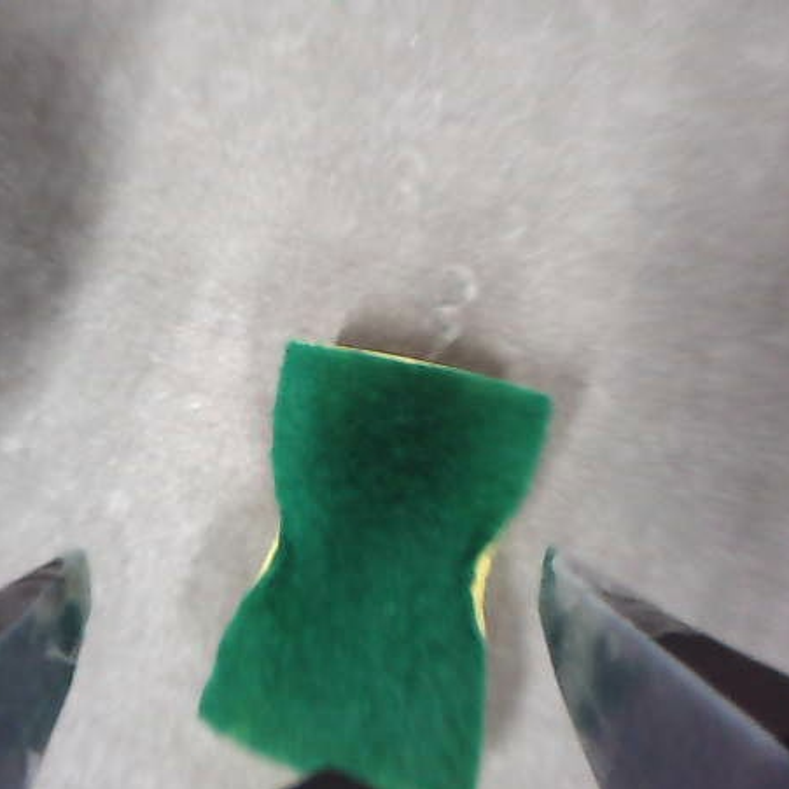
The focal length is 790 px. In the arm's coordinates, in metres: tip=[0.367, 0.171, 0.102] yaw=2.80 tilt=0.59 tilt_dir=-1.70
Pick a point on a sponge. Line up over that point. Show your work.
Sponge: at (350, 665)
Where the gripper would land: (347, 574)
Offset right in the image ≈ 0.000 m
Offset up in the image ≈ -0.021 m
Image right, in the arm's axes = (cos(yaw), sin(yaw)) = (cos(2.80), sin(2.80)) = (-0.942, 0.335)
Image up, in the arm's axes = (-sin(yaw), cos(yaw)) = (-0.335, -0.942)
Move = offset right · image right + offset up · image up = 0.000 · (-0.942, 0.335) + (-0.021) · (-0.335, -0.942) = (0.007, 0.020) m
Goal = tip + move = (0.367, 0.171) + (0.007, 0.020) = (0.374, 0.191) m
Distance to move = √(0.007² + 0.020²) = 0.021 m
Lined up already (within 0.02 m)? 0.021 ≥ 0.02, so no
